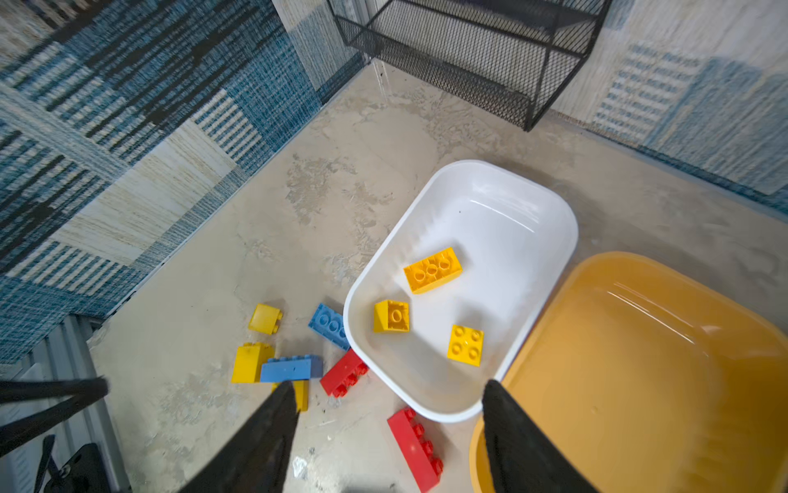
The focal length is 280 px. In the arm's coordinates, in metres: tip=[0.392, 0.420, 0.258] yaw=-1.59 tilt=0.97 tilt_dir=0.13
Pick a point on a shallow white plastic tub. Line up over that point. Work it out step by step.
Shallow white plastic tub: pixel (511, 230)
Going straight down, the gripper lands at: (433, 403)
Error right in the image ≈ 0.107 m
Error up in the image ≈ 0.181 m
Image right, in the arm's axes = (cos(yaw), sin(yaw)) = (cos(-1.59), sin(-1.59)) = (-0.019, -1.000)
Image up, in the arm's axes = (-sin(yaw), cos(yaw)) = (1.000, -0.019)
Move = error right · image right + error up · image up = 0.107 · (-0.019, -1.000) + 0.181 · (1.000, -0.019) = (0.179, -0.110) m
Target = tip + move = (0.392, 0.420) + (0.179, -0.110) = (0.571, 0.310) m
Length of the move = √(0.179² + (-0.110)²) = 0.210 m
Lined up already (within 0.02 m)? 0.210 ≥ 0.02, so no
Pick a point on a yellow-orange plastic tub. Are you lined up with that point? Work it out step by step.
Yellow-orange plastic tub: pixel (639, 362)
Going straight down, the gripper lands at: (433, 403)
Error right in the image ≈ 0.198 m
Error up in the image ≈ 0.034 m
Image right, in the arm's axes = (cos(yaw), sin(yaw)) = (cos(-1.59), sin(-1.59)) = (-0.019, -1.000)
Image up, in the arm's axes = (-sin(yaw), cos(yaw)) = (1.000, -0.019)
Move = error right · image right + error up · image up = 0.198 · (-0.019, -1.000) + 0.034 · (1.000, -0.019) = (0.030, -0.199) m
Target = tip + move = (0.392, 0.420) + (0.030, -0.199) = (0.422, 0.221) m
Length of the move = √(0.030² + (-0.199)²) = 0.201 m
Lined up (within 0.02 m)? 0.201 ≥ 0.02, so no
